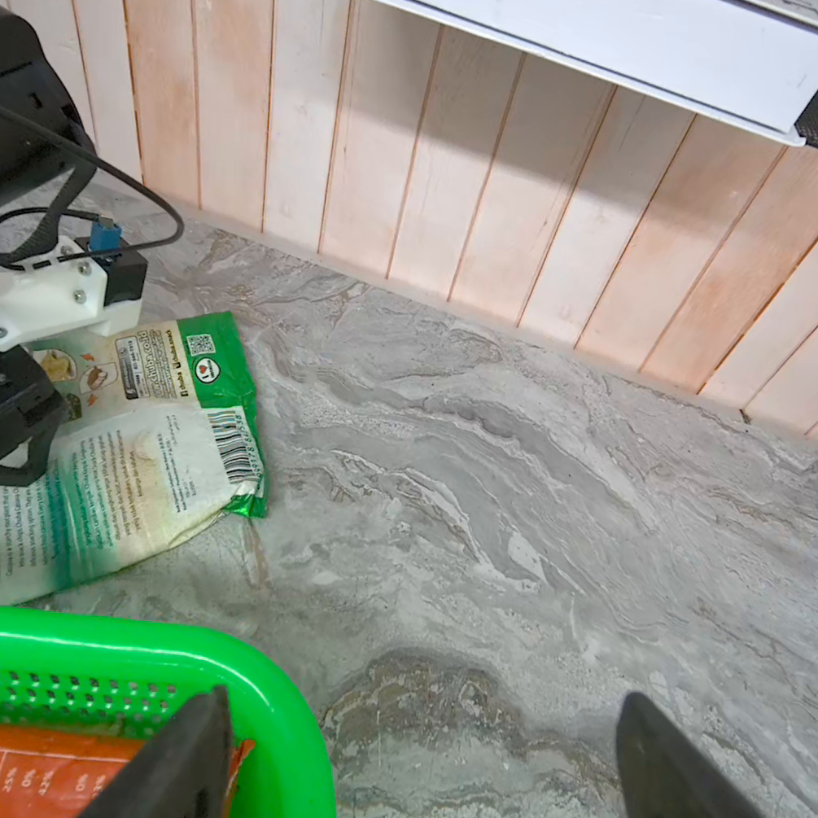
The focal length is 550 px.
Input: Sideways and up-down adjustment to point the claw at the white book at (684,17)?
Output: right by 12.0 cm, then up by 12.7 cm
Input: By how much should the gripper move forward to bring its tips level with the white book?
Output: about 24.3 cm
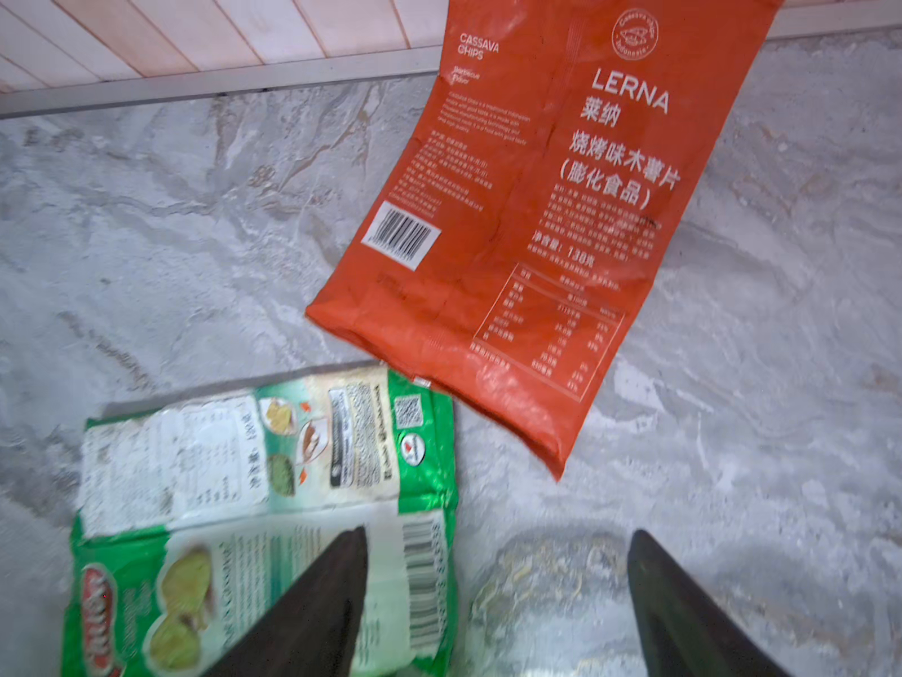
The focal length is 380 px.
Input: Sideways and up-down adjustment to point the claw at the CHIPS bag at (490,283)?
Output: left by 0.6 cm, then up by 0.6 cm
Input: By how much should the gripper move forward to bring its tips level with the CHIPS bag at (490,283)?
Output: about 16.9 cm
